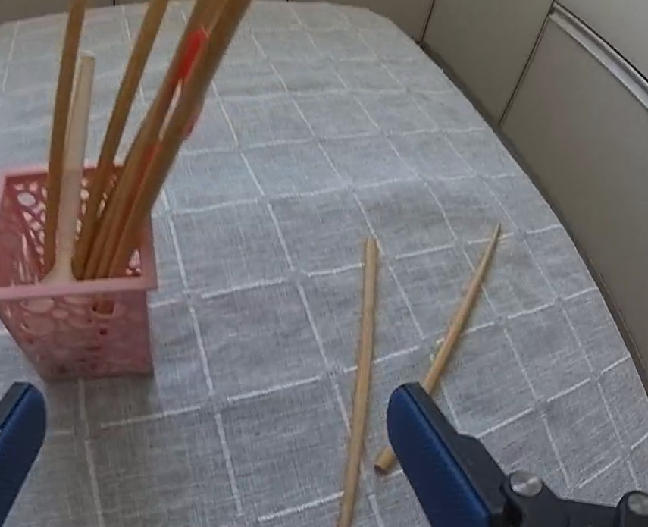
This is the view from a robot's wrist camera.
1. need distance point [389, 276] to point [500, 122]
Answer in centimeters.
About 80.5 centimeters.
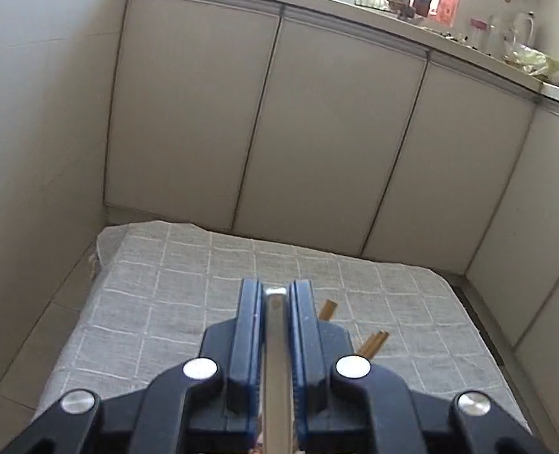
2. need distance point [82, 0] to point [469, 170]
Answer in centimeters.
About 106.9 centimeters.
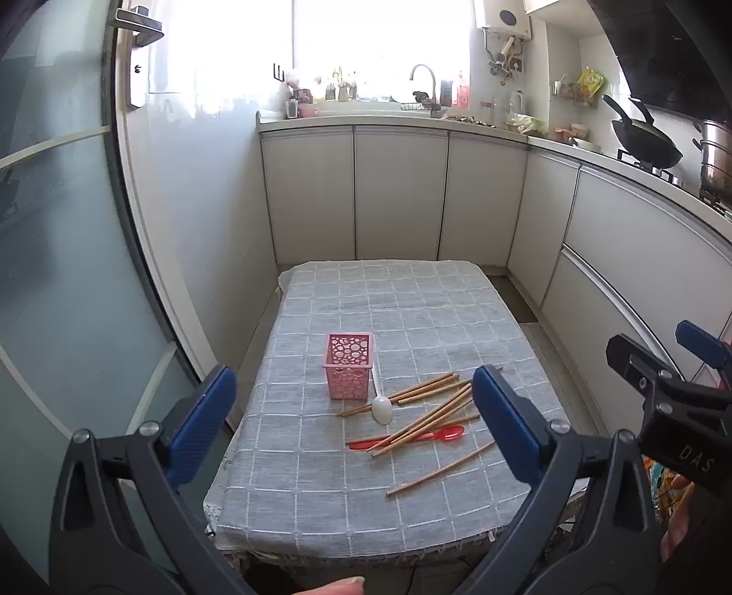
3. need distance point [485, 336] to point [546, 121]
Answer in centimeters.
About 136.7 centimeters.
